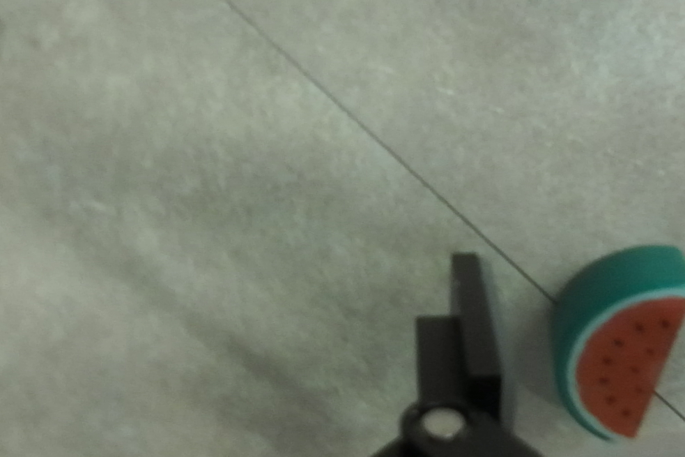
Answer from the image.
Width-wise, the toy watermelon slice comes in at 30 mm.
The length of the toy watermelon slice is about 48 mm.
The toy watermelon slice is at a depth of 180 mm.
